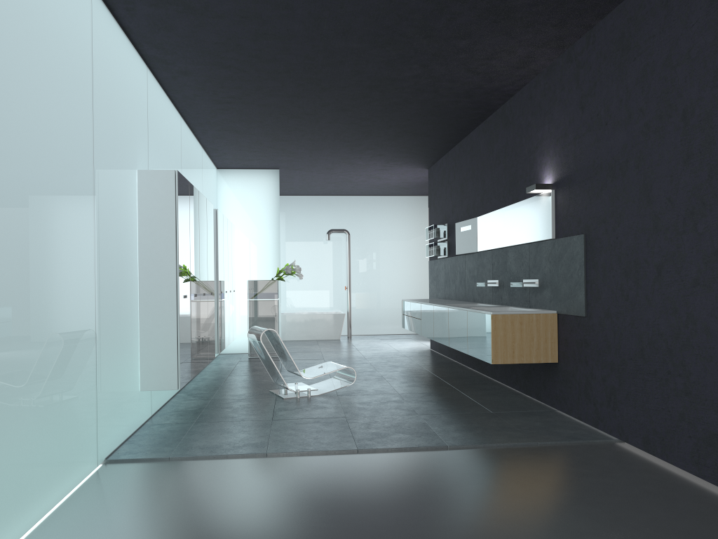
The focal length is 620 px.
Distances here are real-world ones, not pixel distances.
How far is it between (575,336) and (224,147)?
6949 millimetres

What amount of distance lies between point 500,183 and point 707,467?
16.5 ft

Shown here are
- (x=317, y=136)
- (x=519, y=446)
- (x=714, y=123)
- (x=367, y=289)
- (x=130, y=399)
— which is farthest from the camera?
(x=367, y=289)

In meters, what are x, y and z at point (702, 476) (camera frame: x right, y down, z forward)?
(2.40, 1.35, 4.35)

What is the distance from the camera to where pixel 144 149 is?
654cm

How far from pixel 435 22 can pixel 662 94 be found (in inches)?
82.4

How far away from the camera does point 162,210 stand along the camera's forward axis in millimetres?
6249

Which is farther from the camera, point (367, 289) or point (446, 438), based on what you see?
point (367, 289)

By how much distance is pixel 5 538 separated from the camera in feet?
11.0

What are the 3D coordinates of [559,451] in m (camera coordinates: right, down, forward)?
(1.68, 1.41, 5.20)

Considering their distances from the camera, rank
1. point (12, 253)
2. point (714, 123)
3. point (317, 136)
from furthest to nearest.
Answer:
point (317, 136) > point (714, 123) > point (12, 253)

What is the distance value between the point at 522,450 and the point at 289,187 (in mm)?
11115

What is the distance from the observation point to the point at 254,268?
12.7 m

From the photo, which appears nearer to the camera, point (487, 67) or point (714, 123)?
point (714, 123)

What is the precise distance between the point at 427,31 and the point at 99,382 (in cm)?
428

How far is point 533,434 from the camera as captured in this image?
18.7 feet

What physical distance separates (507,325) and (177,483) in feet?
12.3

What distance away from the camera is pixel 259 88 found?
7557mm

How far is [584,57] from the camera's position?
603cm

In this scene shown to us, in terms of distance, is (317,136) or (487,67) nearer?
(487,67)

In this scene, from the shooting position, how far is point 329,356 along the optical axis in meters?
12.0

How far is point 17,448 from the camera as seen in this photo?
3496 mm

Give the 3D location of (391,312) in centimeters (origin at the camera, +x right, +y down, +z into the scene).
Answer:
(89, 80, 1691)
